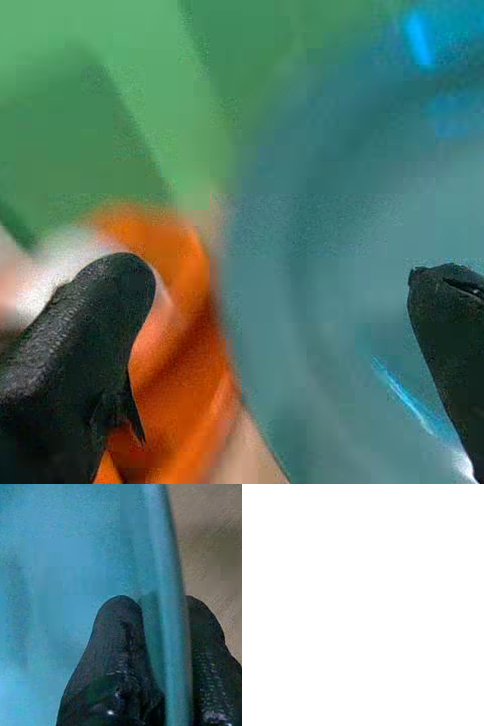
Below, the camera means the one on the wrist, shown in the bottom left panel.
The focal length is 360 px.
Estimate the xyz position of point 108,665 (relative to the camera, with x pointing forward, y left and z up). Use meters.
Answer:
(0.066, 0.002, -0.011)

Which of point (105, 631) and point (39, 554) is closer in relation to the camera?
point (105, 631)

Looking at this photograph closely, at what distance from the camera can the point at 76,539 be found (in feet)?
0.408

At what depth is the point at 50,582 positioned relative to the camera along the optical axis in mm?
151

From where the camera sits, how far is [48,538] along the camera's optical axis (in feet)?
0.466

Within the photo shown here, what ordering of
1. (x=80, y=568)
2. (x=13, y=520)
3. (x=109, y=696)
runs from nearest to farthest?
(x=109, y=696), (x=80, y=568), (x=13, y=520)

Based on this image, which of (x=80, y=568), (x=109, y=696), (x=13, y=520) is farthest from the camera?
(x=13, y=520)

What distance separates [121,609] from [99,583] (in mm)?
38

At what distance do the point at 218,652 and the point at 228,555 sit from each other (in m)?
0.129

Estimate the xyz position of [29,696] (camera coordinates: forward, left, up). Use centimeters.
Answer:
(18.3, 4.5, -4.5)

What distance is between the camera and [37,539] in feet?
0.497

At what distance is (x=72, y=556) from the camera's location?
12.9cm

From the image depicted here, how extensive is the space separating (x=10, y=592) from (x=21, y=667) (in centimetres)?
4.0

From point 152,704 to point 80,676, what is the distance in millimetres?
15

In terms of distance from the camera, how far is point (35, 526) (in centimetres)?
14.9

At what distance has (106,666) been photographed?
0.066 m

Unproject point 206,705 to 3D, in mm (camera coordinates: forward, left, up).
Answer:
(61, -14, -16)

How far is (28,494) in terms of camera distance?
14.6 centimetres

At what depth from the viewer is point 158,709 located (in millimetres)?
64

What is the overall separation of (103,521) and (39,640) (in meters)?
0.084

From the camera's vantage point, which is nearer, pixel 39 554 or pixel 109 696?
pixel 109 696
